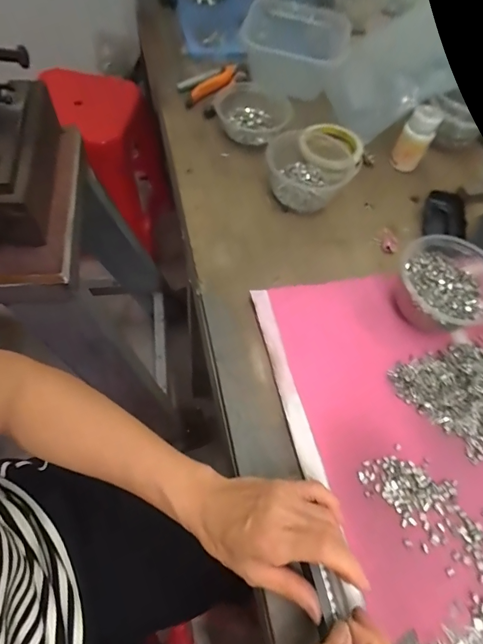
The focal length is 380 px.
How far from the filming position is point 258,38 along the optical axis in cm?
71.9

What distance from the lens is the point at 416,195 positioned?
575 millimetres

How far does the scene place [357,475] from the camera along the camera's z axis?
14.23 inches

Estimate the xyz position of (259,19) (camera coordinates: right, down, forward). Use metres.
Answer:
(0.032, -0.539, 0.684)

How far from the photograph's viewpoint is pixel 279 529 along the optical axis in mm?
284

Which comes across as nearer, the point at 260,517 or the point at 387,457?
the point at 260,517

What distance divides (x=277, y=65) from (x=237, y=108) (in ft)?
0.49

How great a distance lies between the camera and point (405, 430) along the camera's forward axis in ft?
1.27

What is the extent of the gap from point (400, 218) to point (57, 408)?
19.74 inches

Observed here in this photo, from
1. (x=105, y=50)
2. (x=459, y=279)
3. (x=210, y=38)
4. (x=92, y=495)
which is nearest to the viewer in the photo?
(x=459, y=279)

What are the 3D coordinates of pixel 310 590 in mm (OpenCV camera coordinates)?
(53, 209, 298)

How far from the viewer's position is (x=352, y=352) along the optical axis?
1.392 ft

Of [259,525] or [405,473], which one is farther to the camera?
[405,473]

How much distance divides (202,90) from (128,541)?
67.9 centimetres

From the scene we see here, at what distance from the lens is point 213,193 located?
53.5cm

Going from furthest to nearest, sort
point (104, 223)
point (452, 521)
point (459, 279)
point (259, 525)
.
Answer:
point (104, 223) > point (459, 279) > point (452, 521) > point (259, 525)

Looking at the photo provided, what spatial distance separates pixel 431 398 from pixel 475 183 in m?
0.37

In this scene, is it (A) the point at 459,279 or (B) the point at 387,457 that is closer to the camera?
(B) the point at 387,457

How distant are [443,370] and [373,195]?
281mm

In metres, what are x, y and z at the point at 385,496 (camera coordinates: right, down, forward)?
(0.133, 0.162, 0.355)

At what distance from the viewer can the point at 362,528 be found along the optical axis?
34.2 cm

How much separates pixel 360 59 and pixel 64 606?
0.80 meters

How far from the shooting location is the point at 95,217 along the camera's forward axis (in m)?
0.85
